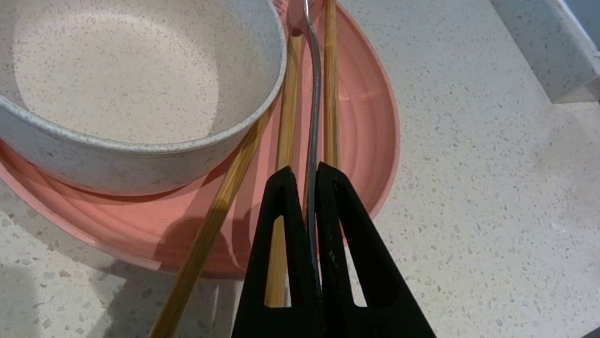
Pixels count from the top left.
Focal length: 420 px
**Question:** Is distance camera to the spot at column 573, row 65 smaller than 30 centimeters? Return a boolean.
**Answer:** False

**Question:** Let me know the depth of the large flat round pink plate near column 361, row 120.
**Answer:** 24.0 centimeters

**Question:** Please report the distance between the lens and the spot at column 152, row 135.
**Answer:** 18.5 centimeters

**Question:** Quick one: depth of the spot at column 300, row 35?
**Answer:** 25.3 centimeters

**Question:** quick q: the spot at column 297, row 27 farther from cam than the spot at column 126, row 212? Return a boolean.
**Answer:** True

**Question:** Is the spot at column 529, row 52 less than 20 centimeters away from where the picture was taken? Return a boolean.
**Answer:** False

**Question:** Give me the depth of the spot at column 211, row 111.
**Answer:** 20.4 centimeters

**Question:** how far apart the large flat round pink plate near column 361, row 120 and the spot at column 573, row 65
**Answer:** 23.0 centimeters

